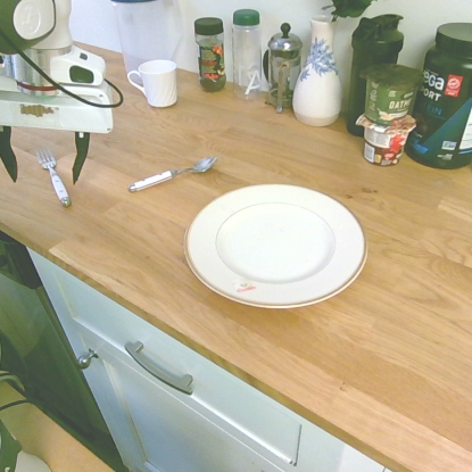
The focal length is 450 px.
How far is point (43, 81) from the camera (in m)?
0.593
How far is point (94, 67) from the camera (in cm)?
61.5
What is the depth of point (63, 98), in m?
0.635
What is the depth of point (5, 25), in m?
0.470
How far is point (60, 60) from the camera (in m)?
0.587
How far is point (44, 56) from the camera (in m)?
0.576
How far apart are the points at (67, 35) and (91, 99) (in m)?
0.089
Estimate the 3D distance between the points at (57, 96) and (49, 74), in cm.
4.6
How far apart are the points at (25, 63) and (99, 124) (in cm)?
12.7
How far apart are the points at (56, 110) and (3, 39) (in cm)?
16.8
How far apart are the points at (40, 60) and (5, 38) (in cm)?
9.8
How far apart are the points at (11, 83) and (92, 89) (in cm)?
10.4
